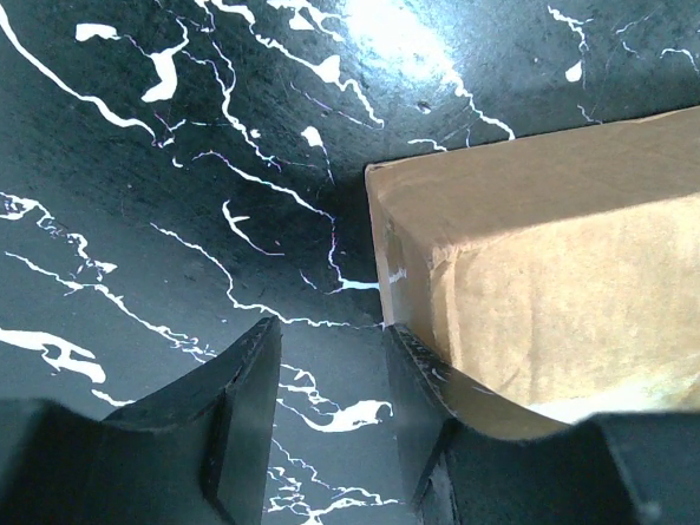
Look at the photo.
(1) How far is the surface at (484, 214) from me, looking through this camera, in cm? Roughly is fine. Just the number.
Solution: 11
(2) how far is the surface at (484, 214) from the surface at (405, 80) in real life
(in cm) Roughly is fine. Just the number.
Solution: 6
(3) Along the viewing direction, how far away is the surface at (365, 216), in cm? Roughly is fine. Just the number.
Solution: 17
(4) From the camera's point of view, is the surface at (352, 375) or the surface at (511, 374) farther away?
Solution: surface at (352, 375)
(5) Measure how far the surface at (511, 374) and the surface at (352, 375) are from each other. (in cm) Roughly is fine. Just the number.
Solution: 10
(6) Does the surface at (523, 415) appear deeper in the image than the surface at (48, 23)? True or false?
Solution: false
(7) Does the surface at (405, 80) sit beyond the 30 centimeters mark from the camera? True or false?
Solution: false
